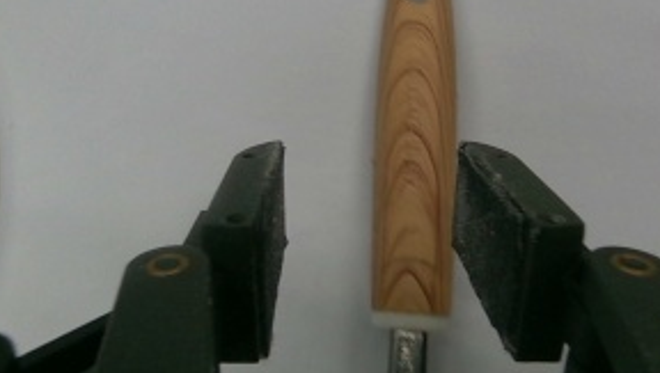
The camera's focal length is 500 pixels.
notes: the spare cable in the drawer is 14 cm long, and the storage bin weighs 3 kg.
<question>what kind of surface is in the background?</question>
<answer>a plain, pale grey or white surface</answer>
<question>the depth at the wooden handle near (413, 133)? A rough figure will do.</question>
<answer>14cm</answer>
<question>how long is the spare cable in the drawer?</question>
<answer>14 cm</answer>
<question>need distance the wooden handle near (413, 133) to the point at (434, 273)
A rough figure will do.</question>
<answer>4cm</answer>
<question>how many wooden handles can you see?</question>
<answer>just one</answer>
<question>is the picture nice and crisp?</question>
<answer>no, it's a bit soft and grainy</answer>
